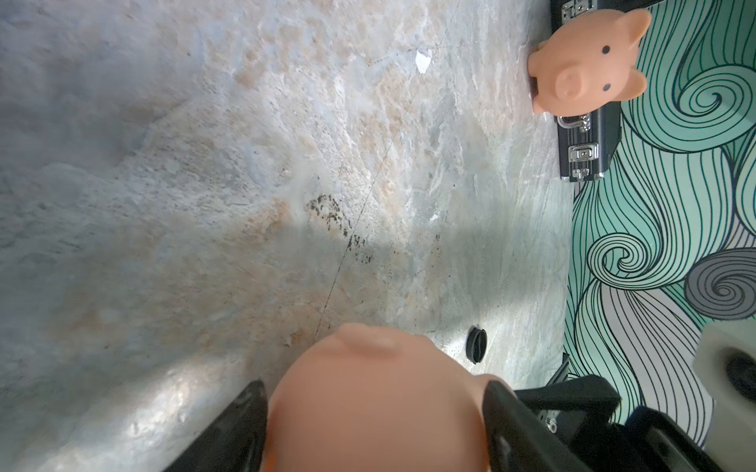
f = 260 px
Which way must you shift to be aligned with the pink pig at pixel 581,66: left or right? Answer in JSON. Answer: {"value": "right"}
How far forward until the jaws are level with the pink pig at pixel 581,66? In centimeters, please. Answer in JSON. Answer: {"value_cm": 29.2}
